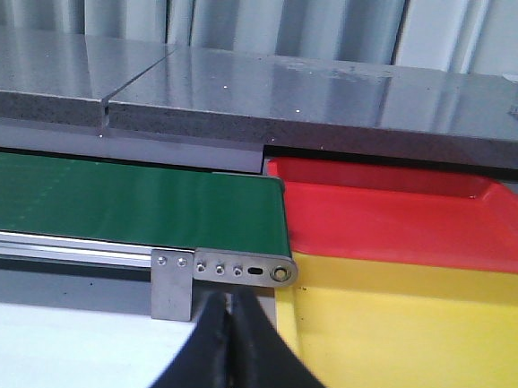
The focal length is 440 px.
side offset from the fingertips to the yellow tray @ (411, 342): right 14.5 cm
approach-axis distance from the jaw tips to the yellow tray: 20.3 cm
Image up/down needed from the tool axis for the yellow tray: down
